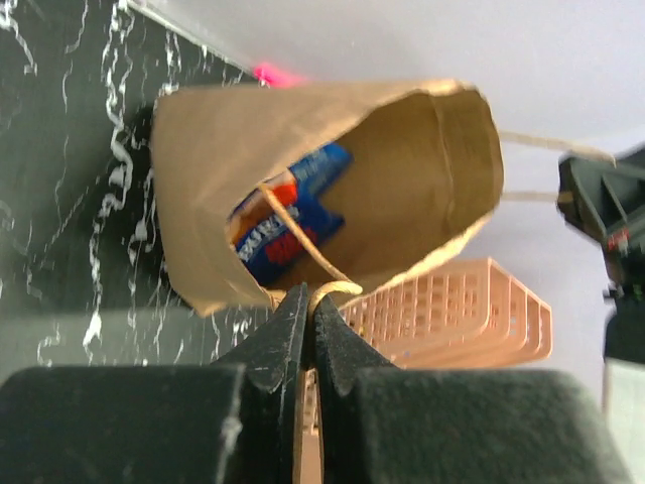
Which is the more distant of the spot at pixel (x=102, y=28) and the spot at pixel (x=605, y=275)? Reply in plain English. Of the spot at pixel (x=102, y=28) and the spot at pixel (x=605, y=275), the one sitting further away is the spot at pixel (x=605, y=275).
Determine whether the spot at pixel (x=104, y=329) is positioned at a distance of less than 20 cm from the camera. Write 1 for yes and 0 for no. 0
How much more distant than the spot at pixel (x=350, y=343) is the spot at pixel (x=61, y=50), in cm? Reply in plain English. How much farther the spot at pixel (x=61, y=50) is than the spot at pixel (x=350, y=343) from the camera: 29.3 cm.
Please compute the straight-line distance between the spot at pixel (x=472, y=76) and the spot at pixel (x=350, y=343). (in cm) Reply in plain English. In the real scene, the spot at pixel (x=472, y=76) and the spot at pixel (x=350, y=343) are separated by 65.5 cm, point to point.
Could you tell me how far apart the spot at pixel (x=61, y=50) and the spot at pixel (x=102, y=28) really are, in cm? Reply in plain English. From the spot at pixel (x=61, y=50) to the spot at pixel (x=102, y=28) it is 5.5 cm.
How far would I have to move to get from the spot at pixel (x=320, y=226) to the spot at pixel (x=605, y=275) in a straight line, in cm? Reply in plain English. The real-world distance between the spot at pixel (x=320, y=226) and the spot at pixel (x=605, y=275) is approximately 66.4 cm.
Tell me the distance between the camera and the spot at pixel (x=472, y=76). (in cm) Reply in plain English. The spot at pixel (x=472, y=76) appears at a camera distance of 62.4 cm.
